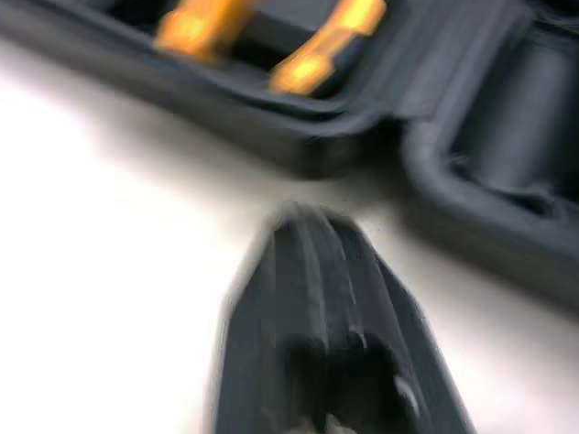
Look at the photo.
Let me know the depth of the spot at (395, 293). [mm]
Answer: 66 mm.
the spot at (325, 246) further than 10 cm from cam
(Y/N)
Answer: N.
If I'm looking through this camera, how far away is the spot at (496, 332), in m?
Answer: 0.085 m.
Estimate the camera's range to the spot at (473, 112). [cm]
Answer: 9.1 cm.
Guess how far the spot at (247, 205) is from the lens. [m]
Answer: 0.101 m.
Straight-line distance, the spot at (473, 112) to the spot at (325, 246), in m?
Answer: 0.058 m.
